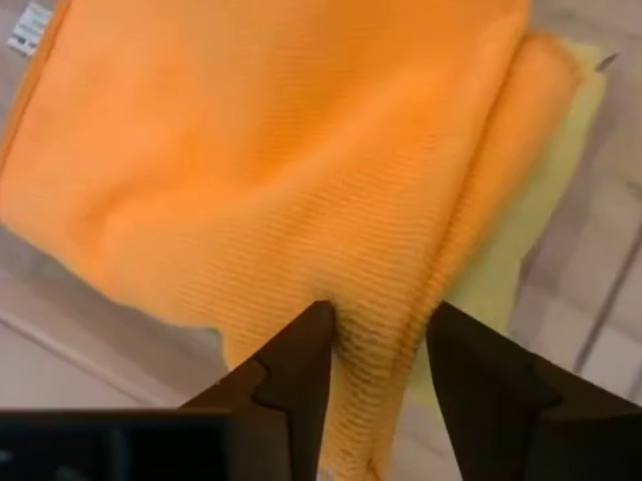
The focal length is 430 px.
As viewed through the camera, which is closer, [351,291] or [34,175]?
[351,291]

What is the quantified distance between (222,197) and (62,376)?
0.198 meters

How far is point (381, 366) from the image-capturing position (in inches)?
4.21

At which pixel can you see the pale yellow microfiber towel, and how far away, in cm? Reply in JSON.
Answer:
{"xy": [542, 187], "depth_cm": 14.4}

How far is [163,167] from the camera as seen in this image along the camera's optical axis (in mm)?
154

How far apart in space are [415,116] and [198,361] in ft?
0.566

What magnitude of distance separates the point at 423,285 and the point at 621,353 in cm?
11.6

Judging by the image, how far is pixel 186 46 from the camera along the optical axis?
0.154 meters

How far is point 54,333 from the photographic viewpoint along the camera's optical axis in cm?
26.3

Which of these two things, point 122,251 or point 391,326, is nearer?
point 391,326

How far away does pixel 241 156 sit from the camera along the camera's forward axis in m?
0.147

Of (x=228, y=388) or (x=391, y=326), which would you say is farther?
(x=391, y=326)

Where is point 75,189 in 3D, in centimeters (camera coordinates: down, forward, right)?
(-1.9, 16.2, -9.0)

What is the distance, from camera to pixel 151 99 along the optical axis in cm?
16.0

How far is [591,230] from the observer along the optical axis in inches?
6.54

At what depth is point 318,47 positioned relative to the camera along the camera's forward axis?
13.8 centimetres

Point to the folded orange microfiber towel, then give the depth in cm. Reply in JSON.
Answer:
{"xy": [254, 174], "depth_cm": 14.4}

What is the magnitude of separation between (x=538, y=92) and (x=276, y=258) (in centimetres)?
9.1

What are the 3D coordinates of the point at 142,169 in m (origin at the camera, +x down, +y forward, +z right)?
(-0.025, 0.156, -0.063)
